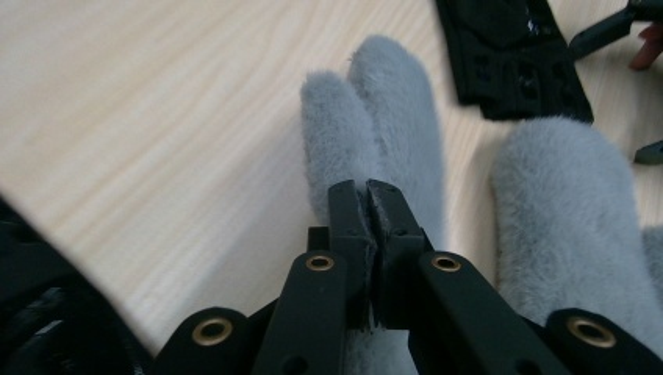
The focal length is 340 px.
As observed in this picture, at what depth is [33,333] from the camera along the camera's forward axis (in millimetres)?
139

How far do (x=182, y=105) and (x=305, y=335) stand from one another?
0.636 ft

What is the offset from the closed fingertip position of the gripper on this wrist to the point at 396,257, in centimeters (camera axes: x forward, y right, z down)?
(-3.4, 0.6, 0.9)

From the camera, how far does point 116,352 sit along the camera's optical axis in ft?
0.456

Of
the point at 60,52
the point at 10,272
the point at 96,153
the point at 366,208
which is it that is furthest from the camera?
the point at 60,52

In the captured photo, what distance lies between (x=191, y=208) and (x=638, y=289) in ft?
0.703

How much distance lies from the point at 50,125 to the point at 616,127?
37.2 centimetres

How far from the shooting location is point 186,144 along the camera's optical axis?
197mm

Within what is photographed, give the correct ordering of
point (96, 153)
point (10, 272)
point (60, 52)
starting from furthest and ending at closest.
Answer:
point (60, 52), point (96, 153), point (10, 272)

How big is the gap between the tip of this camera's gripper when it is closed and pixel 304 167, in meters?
0.092

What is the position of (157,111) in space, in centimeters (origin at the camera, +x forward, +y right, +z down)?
(20.5, -10.6, -4.6)

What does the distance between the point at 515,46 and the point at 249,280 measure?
0.247 metres

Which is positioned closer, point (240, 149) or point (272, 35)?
point (240, 149)

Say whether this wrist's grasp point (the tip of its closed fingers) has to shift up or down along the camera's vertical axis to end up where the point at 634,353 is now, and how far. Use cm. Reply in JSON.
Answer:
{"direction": "down", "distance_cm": 1.8}

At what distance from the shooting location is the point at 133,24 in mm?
233

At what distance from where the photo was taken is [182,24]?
0.781ft

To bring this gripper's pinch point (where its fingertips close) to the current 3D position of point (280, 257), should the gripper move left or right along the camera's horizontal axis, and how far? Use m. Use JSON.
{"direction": "left", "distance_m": 0.036}

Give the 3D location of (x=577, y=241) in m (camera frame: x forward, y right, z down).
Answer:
(0.158, 0.115, 0.025)

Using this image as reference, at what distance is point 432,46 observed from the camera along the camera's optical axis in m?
0.261

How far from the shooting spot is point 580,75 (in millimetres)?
266

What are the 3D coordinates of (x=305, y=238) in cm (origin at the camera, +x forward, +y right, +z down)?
(18.1, -1.4, 2.7)

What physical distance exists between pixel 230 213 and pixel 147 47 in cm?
13.4

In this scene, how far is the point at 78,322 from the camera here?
5.67 inches

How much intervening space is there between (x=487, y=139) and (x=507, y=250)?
0.276 ft

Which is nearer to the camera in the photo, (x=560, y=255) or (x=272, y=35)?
(x=560, y=255)

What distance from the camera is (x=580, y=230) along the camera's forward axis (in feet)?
0.525

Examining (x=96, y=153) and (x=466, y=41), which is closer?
(x=96, y=153)
